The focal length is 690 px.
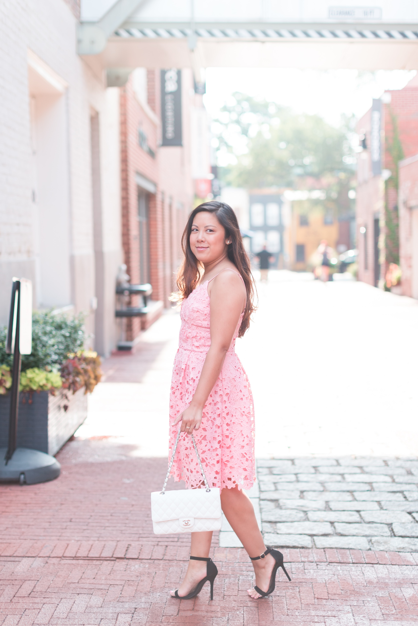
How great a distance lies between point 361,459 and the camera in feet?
17.2

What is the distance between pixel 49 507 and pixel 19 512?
0.18m

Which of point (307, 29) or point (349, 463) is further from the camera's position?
point (307, 29)

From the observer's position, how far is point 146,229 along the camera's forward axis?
16.2m

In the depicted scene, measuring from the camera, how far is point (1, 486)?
4.66 meters

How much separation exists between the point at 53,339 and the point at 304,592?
2.87 m

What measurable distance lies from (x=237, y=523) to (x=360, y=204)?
31064 mm

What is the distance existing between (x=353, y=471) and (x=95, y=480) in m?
1.84

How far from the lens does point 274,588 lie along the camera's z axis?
3.22m

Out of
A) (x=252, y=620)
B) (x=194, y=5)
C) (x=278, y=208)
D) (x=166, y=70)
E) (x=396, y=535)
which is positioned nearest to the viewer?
(x=252, y=620)

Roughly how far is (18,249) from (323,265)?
24.8 metres

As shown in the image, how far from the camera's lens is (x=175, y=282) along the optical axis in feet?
11.4

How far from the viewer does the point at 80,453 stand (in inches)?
215

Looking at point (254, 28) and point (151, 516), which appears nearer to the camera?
point (151, 516)

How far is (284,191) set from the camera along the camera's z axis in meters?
61.9

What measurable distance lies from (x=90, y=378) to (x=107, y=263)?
470 centimetres

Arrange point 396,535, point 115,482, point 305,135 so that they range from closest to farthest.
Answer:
point 396,535 → point 115,482 → point 305,135

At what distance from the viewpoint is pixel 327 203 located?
164ft

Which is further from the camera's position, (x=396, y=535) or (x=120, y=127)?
(x=120, y=127)

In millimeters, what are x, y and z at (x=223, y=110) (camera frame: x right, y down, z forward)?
(1356, -19322, 65812)

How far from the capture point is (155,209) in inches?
632

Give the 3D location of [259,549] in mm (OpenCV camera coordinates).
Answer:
(235, 1091, 3176)

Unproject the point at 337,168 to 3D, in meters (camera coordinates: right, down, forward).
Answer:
(9.30, -10.50, 49.97)
